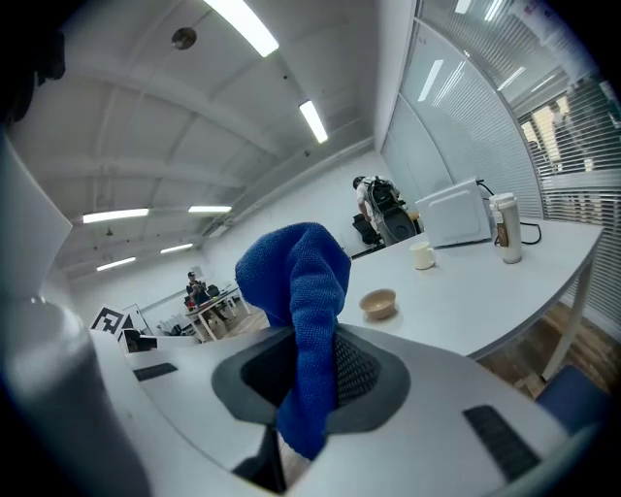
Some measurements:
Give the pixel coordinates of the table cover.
No table cover in view, so I can't say.
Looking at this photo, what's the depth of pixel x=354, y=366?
I'd say 2.6 in.
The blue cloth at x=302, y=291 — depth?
3.7 in.
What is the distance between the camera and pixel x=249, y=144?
It's about 109.7 in away.
